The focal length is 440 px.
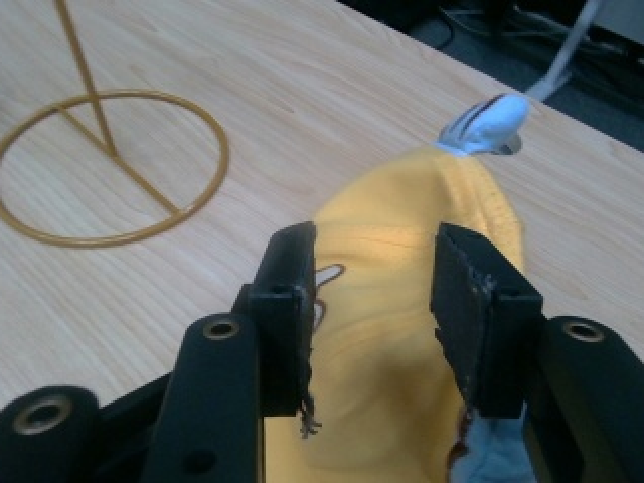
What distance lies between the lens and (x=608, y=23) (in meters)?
1.33

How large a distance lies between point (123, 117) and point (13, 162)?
3.26 inches

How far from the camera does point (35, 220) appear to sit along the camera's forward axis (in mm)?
280

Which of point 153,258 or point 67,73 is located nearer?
point 153,258

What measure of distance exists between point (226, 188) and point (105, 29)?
24.4 centimetres

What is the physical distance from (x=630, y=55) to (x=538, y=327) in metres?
2.14

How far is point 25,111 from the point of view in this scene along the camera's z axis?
341 mm

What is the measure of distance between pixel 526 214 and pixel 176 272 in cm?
25.1

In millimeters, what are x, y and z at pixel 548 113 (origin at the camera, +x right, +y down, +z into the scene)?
(215, -121, 408)

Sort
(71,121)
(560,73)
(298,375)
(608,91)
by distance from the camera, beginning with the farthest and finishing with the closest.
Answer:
(608,91) → (560,73) → (71,121) → (298,375)

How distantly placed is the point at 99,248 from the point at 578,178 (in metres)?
0.36

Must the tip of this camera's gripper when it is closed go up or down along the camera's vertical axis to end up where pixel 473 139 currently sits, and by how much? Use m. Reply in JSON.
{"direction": "up", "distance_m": 0.045}

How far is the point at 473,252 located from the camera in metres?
0.09

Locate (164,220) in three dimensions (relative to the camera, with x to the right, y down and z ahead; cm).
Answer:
(-10.4, -1.4, 29.0)

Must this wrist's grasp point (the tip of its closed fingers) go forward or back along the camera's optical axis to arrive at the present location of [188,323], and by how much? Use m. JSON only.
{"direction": "forward", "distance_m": 0.135}

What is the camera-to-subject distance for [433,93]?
412mm

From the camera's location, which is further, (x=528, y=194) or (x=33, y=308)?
(x=528, y=194)

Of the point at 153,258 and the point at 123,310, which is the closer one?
the point at 123,310

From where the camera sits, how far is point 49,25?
418 mm

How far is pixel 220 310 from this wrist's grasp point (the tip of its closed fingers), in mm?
162

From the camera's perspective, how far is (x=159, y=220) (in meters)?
0.29

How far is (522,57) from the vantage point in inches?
64.55

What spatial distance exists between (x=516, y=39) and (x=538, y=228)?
1.73m

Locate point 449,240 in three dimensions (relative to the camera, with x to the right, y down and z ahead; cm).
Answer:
(2.8, 0.0, 9.6)

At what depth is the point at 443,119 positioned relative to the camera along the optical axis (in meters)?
0.39

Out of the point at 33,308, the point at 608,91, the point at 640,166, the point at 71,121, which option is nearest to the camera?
the point at 33,308

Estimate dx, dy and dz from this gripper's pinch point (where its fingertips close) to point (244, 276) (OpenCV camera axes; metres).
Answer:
(-0.059, 0.015, 0.157)
